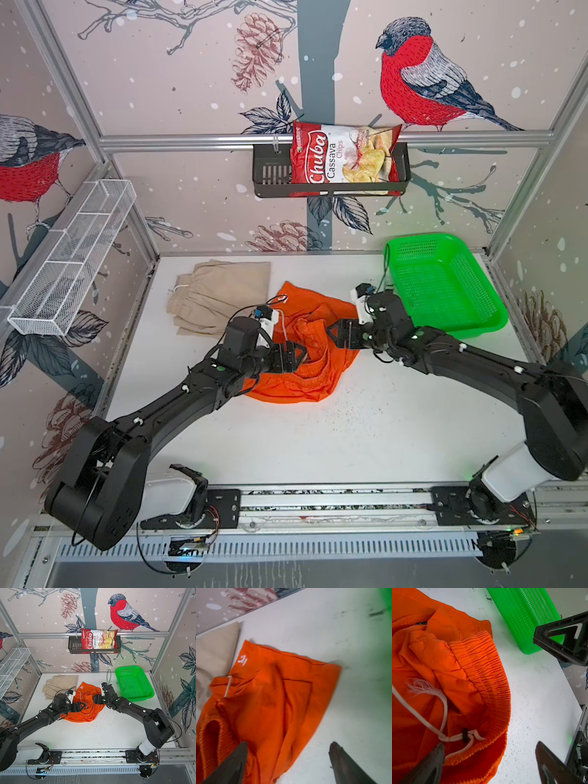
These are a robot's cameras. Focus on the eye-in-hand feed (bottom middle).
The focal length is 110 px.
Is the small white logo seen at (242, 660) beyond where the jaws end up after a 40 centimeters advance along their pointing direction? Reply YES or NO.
NO
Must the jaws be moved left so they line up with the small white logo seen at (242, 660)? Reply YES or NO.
YES
